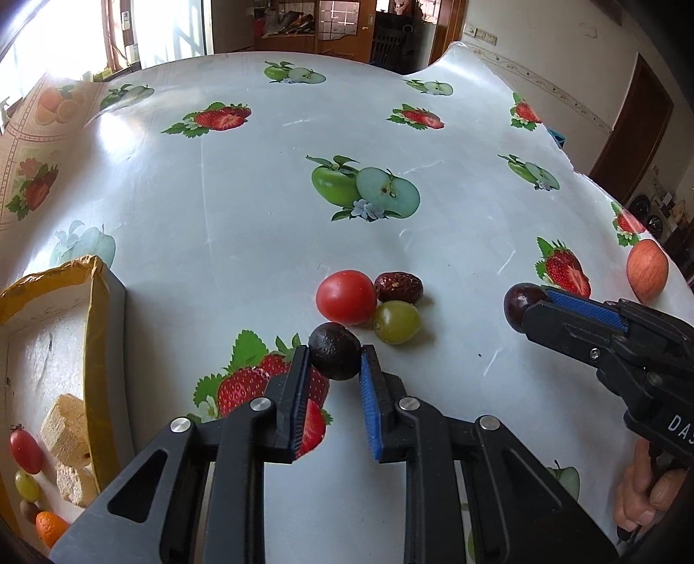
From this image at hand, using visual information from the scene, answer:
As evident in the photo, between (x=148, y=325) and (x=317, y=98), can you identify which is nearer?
(x=148, y=325)

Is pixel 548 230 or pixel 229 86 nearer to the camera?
pixel 548 230

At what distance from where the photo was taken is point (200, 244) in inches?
5.92

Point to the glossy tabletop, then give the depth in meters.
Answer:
(243, 173), 0.179 meters

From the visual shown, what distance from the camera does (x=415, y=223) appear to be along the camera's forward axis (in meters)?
0.184

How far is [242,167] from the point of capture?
18.1 cm

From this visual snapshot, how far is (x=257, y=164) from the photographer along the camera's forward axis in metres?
0.185

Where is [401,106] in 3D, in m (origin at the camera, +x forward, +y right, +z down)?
(0.285, 0.085, -0.235)

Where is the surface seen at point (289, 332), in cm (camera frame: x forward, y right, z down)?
(13.6, -2.4, 2.4)

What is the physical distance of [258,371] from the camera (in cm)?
12.4

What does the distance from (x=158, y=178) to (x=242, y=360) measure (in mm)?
158

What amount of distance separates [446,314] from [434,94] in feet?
1.306

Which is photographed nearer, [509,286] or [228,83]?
[509,286]

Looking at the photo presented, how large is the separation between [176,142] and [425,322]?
0.809ft

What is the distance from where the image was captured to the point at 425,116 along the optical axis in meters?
0.282

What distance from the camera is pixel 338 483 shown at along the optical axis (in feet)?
0.320

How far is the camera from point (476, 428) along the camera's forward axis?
0.209 feet

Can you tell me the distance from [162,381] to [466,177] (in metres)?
0.287
